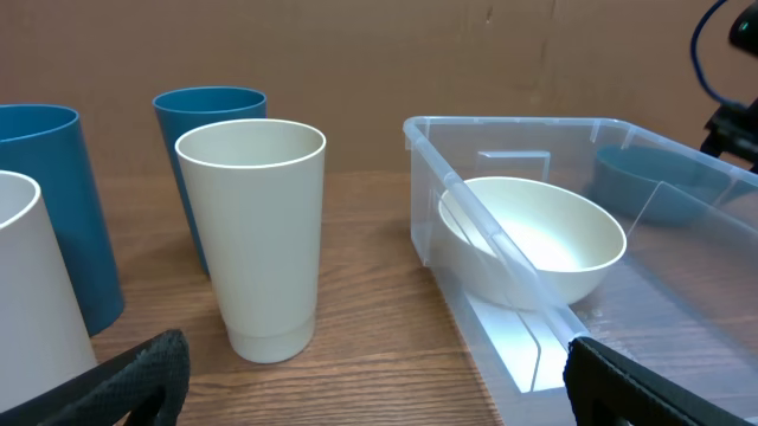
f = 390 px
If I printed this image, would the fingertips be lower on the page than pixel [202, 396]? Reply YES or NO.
NO
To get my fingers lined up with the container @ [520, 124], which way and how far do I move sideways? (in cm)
right by 15.7
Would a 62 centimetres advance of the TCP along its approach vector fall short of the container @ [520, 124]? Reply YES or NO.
NO
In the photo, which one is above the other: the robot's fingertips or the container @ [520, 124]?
the container @ [520, 124]
